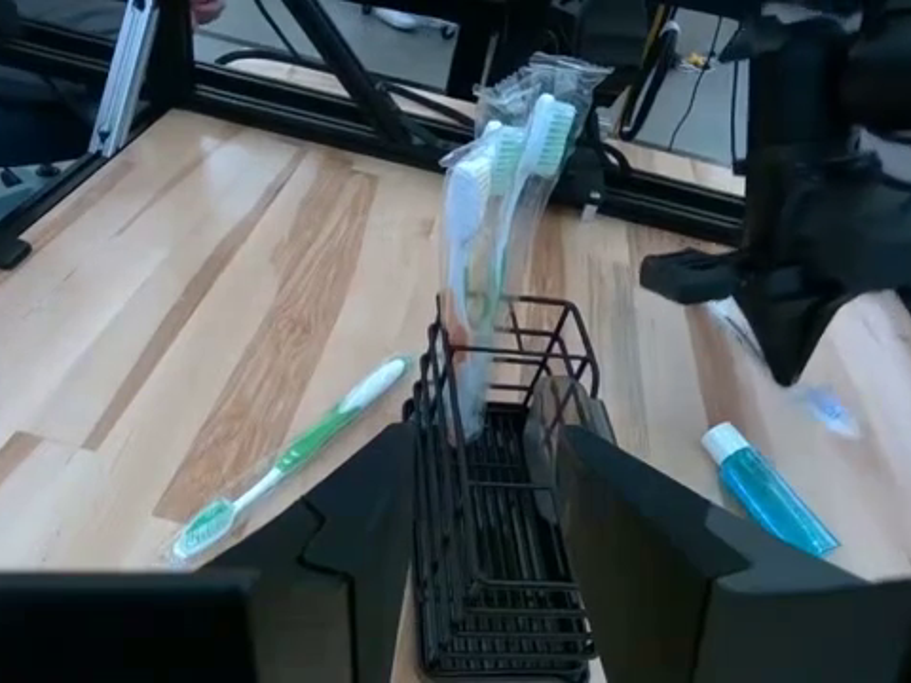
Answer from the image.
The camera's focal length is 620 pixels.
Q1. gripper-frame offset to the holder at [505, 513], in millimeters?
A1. right: 31; down: 143; forward: 180

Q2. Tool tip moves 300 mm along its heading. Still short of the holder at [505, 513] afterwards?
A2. No

